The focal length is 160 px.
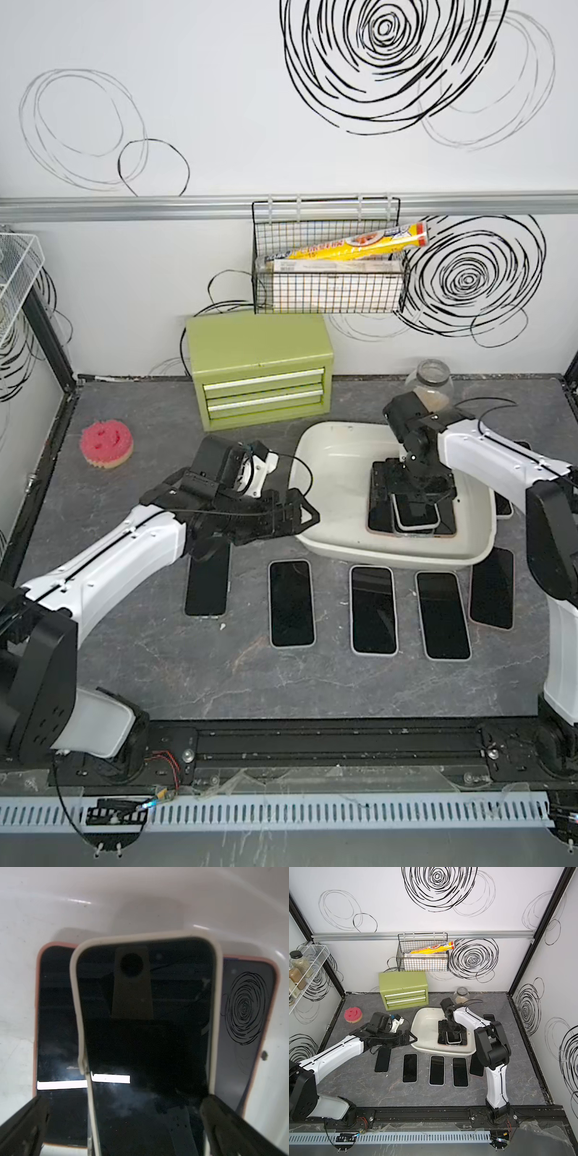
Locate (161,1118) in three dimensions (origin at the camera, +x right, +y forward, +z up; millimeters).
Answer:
(10, 103, -62)

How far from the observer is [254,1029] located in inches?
4.85

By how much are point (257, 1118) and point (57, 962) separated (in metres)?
0.196

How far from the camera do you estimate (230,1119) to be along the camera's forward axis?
0.080 meters

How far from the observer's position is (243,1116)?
0.140 metres

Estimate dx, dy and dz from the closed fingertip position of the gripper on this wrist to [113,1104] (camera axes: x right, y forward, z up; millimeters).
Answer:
(-9, 3, -3)

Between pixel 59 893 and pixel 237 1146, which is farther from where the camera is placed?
pixel 59 893

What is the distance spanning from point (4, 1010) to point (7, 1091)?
0.216 ft

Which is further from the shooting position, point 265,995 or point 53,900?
point 265,995

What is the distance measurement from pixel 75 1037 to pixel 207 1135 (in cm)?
9.9

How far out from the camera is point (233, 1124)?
0.077 m

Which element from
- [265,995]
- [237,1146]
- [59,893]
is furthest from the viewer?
[265,995]

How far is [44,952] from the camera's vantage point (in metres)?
0.096

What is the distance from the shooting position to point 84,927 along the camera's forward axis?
10.3 centimetres

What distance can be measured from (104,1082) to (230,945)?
0.118 meters

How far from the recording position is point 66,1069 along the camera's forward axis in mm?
114

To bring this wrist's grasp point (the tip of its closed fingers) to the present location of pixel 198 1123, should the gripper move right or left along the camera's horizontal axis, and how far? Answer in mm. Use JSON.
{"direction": "right", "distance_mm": 44}

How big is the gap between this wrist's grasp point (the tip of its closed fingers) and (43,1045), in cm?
6.9

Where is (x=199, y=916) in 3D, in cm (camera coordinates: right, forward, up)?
(3.5, 11.0, 5.7)

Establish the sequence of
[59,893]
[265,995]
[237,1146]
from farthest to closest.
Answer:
1. [265,995]
2. [59,893]
3. [237,1146]

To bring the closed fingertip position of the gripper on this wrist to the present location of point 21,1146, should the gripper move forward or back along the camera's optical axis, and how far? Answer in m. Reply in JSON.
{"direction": "back", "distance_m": 0.026}

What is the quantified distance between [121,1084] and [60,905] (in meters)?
0.112

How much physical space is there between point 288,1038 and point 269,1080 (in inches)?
1.36

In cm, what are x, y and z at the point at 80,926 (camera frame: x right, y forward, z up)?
(-4.2, 10.3, 5.3)

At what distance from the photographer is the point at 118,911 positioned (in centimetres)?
10.3

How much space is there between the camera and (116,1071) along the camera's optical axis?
0.095m
